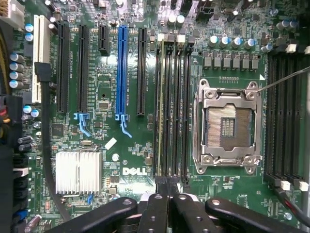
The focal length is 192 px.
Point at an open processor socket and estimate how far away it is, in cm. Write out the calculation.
Pixel: (228, 126)
Edge pixels: (227, 88), (227, 166)
Size in the image = 166 - 88 = 78 px
Actual size ~ 8.3 cm
Distance = focal length * actual size / size in the image = 192 * 8.3 / 78 = 20.4 cm
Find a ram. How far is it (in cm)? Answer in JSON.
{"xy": [160, 111], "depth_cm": 20.3}
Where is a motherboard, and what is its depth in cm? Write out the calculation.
Pixel: (111, 146)
Edge pixels: (21, 116), (305, 116)
Size in the image = 305 - 21 = 284 px
Actual size ~ 30.6 cm
Distance = focal length * actual size / size in the image = 192 * 30.6 / 284 = 20.7 cm
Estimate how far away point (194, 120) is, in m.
0.206
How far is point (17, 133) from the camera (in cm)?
19.1
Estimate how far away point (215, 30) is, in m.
0.208
